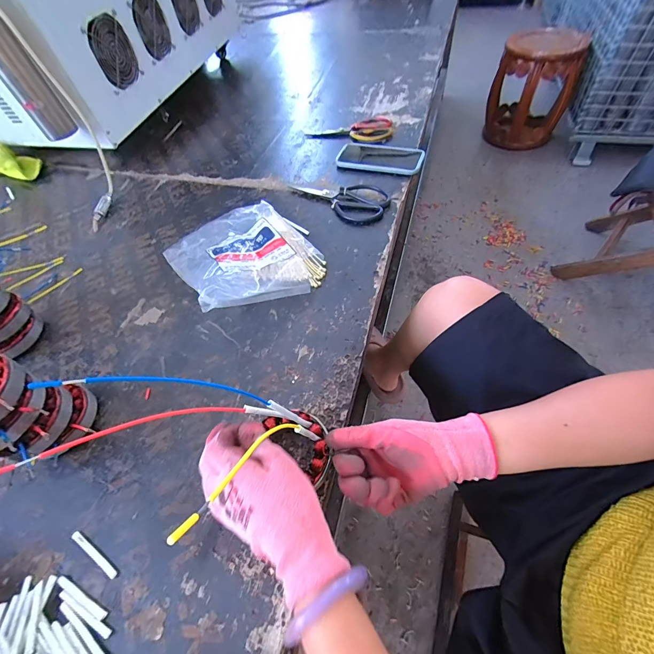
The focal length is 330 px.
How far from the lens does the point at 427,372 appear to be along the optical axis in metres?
0.516

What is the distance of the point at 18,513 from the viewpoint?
351 millimetres

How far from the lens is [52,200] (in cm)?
71.4

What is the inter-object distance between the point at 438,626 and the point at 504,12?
293.3 cm

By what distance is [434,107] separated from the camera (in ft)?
5.077

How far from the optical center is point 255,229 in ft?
1.848

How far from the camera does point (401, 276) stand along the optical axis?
46.80 inches

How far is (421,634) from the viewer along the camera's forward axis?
2.240 feet

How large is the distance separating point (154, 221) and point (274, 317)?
0.354 meters

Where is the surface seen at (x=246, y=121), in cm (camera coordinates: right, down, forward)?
(-20.7, -52.8, 84.7)

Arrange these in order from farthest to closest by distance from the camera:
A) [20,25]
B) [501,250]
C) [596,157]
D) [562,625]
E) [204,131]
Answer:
[596,157] > [501,250] > [204,131] > [20,25] > [562,625]

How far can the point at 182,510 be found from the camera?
342 mm

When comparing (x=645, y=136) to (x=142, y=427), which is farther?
(x=645, y=136)

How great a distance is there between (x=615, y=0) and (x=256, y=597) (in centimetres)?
187.3

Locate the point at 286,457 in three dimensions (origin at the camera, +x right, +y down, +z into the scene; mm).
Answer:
(-35, 113, 286)

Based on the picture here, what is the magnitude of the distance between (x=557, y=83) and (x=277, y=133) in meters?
1.255

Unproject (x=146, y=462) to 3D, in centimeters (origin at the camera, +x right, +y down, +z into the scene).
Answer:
(-20.4, 15.3, 37.3)

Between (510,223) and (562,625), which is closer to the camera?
(562,625)

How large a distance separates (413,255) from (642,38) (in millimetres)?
953

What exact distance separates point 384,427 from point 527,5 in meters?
2.720

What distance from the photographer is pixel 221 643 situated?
279 millimetres

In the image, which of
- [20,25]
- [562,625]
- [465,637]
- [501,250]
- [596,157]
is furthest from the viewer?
[596,157]
